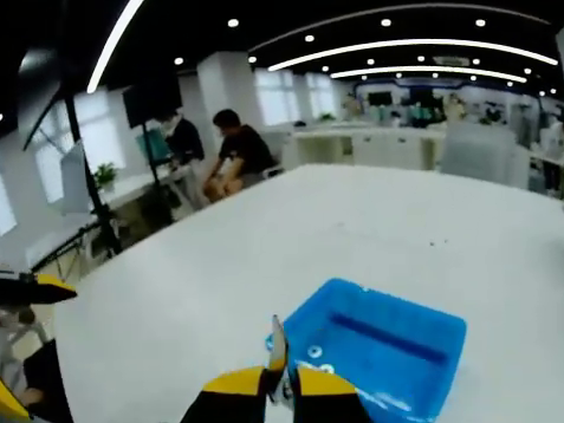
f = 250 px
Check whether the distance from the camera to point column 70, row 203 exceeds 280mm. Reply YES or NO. YES.
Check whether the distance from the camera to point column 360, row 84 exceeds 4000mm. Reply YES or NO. YES.
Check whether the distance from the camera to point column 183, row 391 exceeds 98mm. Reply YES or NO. YES.
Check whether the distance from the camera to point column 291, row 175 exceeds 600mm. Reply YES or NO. YES.
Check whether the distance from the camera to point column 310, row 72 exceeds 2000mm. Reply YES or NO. YES.
